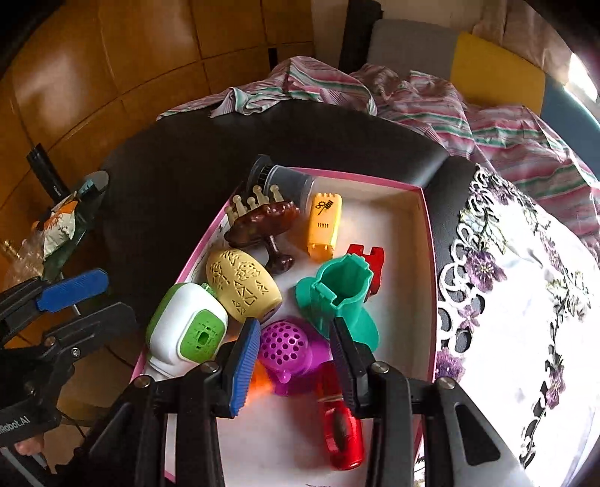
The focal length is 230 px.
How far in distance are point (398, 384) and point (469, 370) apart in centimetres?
13.1

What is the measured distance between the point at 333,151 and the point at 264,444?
367mm

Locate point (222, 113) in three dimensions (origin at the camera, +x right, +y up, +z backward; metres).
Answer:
(-0.188, 0.388, -0.491)

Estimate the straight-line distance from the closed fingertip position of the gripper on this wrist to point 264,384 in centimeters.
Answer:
5.2

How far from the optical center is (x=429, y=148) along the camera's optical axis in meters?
0.33

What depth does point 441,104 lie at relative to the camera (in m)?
0.42

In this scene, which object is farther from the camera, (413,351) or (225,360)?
(413,351)

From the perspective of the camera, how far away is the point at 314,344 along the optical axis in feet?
0.49

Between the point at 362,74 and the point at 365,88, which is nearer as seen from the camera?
the point at 365,88

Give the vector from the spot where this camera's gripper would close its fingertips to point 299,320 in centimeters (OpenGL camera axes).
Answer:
(0.2, -0.8, -4.0)

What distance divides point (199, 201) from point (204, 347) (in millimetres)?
207

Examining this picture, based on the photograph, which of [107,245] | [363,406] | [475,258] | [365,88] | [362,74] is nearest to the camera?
[363,406]

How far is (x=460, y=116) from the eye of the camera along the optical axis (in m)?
0.40

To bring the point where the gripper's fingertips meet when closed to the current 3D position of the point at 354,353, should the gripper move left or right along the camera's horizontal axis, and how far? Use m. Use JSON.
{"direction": "right", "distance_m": 0.023}

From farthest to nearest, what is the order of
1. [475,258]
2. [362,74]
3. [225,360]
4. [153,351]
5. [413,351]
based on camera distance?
[362,74] → [475,258] → [413,351] → [153,351] → [225,360]

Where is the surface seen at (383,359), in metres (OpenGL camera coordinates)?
(0.063, -0.070, -0.146)

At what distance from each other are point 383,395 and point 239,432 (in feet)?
0.39

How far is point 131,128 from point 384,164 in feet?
3.05

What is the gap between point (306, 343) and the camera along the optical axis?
129mm

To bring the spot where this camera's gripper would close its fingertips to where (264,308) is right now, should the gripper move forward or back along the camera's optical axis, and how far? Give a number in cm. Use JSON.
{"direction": "forward", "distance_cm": 2.5}

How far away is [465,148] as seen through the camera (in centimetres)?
39.6

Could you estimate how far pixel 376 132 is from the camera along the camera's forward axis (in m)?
0.36

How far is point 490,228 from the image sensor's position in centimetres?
21.2

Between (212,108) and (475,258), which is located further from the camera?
(212,108)

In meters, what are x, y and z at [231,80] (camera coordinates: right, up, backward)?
(-0.304, 0.868, -0.817)

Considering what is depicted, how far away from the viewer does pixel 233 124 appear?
1.430 ft

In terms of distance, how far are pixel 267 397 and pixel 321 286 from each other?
0.293 ft
